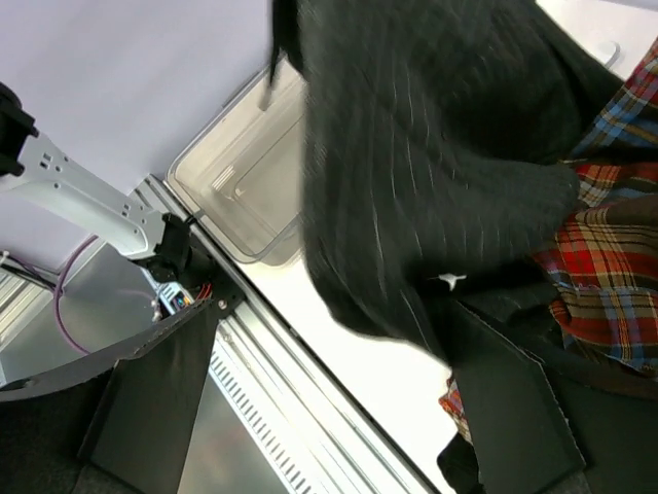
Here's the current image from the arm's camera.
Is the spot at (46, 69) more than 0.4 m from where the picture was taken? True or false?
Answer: true
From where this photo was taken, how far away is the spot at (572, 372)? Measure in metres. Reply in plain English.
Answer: Depth: 0.08 m.
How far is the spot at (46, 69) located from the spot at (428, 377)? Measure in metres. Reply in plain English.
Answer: roughly 0.74 m
